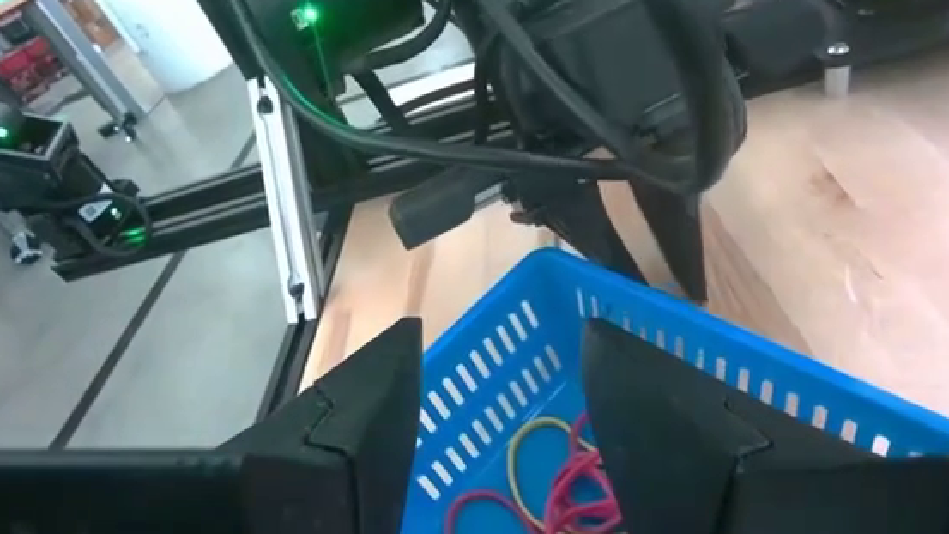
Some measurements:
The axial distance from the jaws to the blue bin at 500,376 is 0.09 m.
